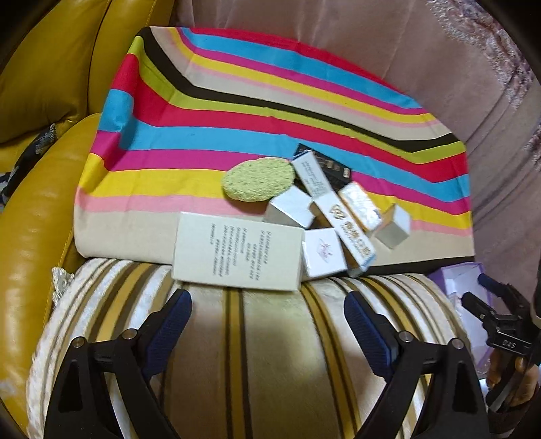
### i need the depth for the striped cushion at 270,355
about 0.112 m

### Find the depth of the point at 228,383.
about 0.092 m

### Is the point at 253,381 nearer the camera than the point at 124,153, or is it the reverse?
the point at 253,381

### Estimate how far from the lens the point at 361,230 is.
about 0.192 m

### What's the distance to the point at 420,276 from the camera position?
about 0.240 m

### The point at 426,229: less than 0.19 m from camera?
no

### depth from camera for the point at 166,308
about 0.084 m

